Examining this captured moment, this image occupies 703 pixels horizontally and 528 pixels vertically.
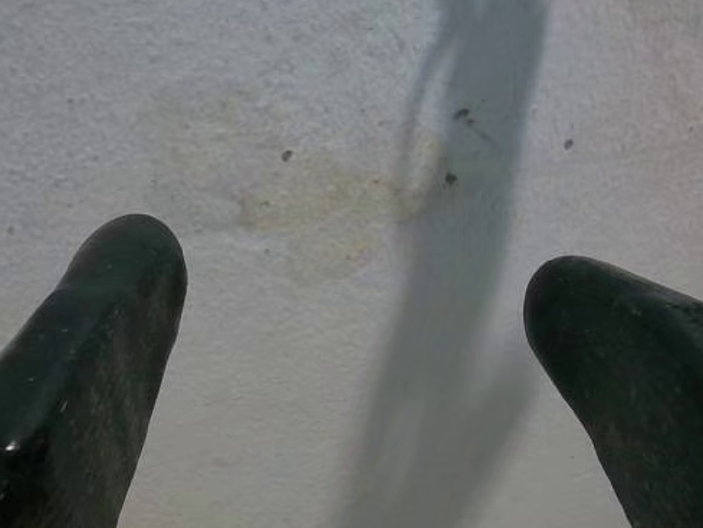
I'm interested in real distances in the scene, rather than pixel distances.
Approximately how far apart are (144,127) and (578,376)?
0.477ft

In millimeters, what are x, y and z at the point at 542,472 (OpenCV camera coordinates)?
(104, 113, 328)

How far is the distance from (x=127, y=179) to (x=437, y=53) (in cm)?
11.1

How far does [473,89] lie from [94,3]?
12.6cm

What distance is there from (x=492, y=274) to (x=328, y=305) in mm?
72

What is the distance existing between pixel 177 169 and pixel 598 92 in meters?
0.155

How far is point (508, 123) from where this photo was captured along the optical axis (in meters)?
0.216

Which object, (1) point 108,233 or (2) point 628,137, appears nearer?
(1) point 108,233

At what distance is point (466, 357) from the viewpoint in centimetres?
27.8

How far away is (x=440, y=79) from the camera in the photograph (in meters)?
0.200

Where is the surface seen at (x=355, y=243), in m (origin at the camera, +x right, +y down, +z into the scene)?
(0.001, -0.008, 0.227)

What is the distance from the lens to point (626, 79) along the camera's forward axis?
21.6 centimetres

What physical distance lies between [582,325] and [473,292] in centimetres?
16.9

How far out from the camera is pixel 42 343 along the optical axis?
64mm

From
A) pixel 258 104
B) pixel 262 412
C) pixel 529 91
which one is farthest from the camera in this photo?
pixel 262 412

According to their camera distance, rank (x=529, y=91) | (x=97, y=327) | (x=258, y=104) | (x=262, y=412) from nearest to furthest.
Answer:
(x=97, y=327) < (x=258, y=104) < (x=529, y=91) < (x=262, y=412)

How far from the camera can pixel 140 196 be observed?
0.191 meters

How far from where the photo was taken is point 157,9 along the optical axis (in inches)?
6.35

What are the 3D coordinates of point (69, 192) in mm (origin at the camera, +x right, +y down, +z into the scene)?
(-91, -23, 183)

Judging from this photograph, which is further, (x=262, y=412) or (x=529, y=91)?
(x=262, y=412)

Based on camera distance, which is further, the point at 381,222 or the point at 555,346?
the point at 381,222

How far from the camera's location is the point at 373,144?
206 mm

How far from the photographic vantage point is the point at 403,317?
25.4 centimetres
